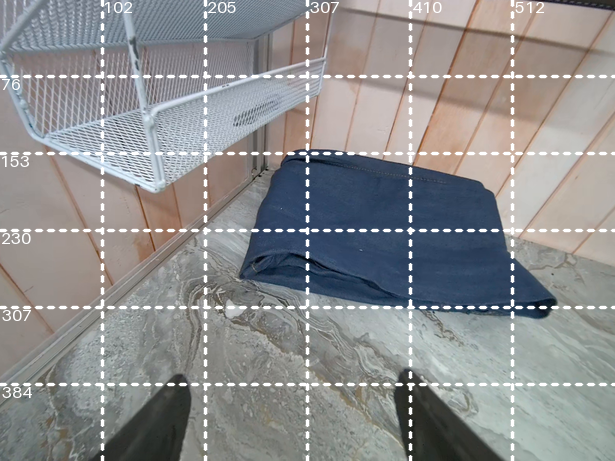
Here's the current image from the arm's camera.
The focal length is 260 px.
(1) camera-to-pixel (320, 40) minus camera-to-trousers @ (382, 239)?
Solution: approximately 2.8 inches
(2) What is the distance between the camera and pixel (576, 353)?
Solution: approximately 10.8 inches
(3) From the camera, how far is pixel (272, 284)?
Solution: approximately 11.3 inches
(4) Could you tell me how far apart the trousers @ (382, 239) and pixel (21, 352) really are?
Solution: approximately 15.3 inches
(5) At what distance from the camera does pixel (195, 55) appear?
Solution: approximately 11.9 inches
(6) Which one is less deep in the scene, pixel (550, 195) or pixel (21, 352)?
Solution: pixel (21, 352)
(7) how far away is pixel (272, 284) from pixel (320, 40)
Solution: approximately 13.7 inches
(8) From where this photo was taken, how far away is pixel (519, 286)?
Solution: approximately 10.8 inches
